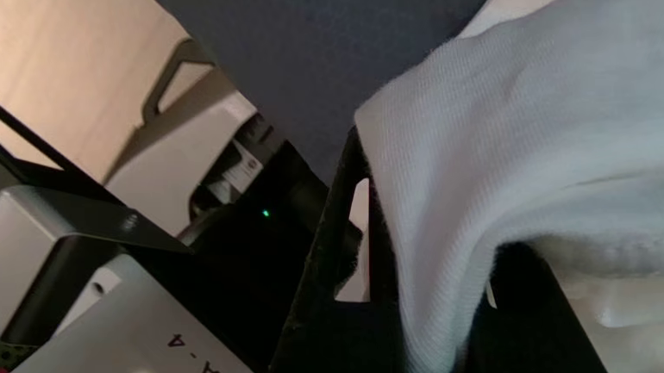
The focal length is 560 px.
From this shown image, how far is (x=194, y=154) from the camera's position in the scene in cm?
69.5

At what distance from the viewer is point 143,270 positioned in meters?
0.415

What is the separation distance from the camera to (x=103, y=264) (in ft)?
1.354

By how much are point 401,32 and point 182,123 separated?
1.624ft

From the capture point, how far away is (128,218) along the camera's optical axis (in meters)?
0.436

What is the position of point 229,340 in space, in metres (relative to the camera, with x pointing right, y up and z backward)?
(-0.073, -0.112, -0.414)

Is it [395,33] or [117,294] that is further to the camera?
[117,294]

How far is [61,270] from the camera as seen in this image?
1.335ft

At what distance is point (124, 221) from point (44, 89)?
0.924 m

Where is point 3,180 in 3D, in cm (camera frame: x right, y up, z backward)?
(-23.5, 0.5, -40.8)

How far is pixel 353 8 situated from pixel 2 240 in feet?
1.073

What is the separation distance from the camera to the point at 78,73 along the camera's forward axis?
3.728ft

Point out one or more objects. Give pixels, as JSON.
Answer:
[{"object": "white cloth", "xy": [429, 220]}]

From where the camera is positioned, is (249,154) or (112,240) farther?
(249,154)

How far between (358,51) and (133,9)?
0.898 meters

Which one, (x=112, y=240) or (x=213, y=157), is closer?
(x=112, y=240)

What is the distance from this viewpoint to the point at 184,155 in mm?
700

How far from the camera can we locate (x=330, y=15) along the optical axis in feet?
0.807
